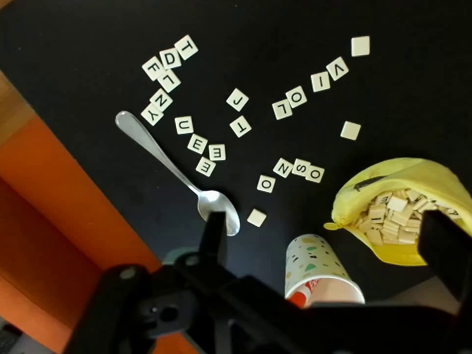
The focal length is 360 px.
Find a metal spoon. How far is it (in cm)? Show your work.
Pixel: (157, 149)
Opposite edges: (115, 120), (239, 229)
Apparent size = sqrt((239 - 115)^2 + (229 - 120)^2) = 165 px
Actual size: about 19.5 cm
Depth = focal length * actual size / apparent size = 360 * 19.5 / 165 = 42.5 cm
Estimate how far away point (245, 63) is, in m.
0.40
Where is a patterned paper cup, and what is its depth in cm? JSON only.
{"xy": [313, 263], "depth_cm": 39.8}
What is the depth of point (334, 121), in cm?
42.1
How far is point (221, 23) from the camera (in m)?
0.38
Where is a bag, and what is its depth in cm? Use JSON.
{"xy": [424, 180], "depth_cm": 39.8}
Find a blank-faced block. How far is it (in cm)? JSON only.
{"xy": [257, 218], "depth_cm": 46.1}
